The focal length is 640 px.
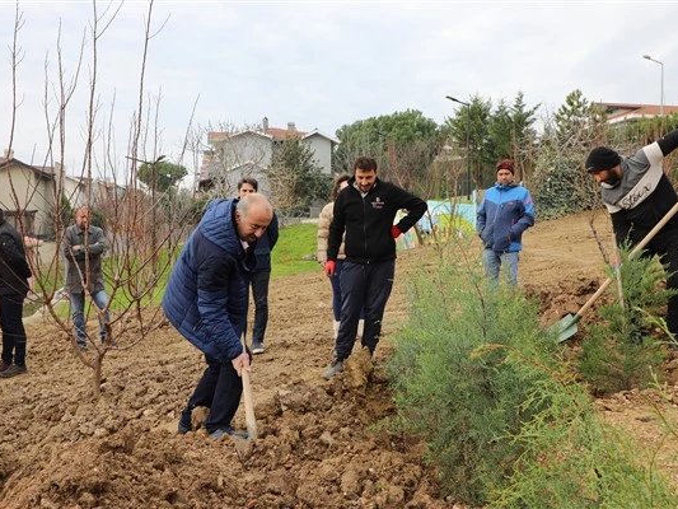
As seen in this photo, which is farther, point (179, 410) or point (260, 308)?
point (260, 308)

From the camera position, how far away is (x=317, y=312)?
9.94 meters

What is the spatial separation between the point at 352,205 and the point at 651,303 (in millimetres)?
2230

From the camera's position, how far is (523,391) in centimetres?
301

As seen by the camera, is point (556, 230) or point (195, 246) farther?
point (556, 230)

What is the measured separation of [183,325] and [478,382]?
182cm

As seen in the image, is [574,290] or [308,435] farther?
[574,290]

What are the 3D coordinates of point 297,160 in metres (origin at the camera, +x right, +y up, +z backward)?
(-2.61, 5.82, -39.80)

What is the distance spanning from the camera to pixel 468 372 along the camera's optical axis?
124 inches

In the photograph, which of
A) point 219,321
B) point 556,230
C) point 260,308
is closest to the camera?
point 219,321

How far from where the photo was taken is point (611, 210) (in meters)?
4.97

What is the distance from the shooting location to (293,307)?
419 inches

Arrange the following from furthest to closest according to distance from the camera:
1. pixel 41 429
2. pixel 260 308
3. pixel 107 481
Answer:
pixel 260 308 > pixel 41 429 > pixel 107 481

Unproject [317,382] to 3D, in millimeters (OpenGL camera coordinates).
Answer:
(-163, -964, -4827)

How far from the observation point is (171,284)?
3.99 m

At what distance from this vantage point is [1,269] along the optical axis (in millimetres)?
6352

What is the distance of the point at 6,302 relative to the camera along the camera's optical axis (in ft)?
21.2

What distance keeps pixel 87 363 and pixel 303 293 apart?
7653 millimetres

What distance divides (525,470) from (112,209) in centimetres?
388

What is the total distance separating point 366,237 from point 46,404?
9.94 feet

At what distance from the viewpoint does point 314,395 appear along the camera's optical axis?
453 cm

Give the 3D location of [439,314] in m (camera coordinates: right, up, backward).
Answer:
(0.58, -0.35, -3.69)

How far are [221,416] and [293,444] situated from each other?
499 mm
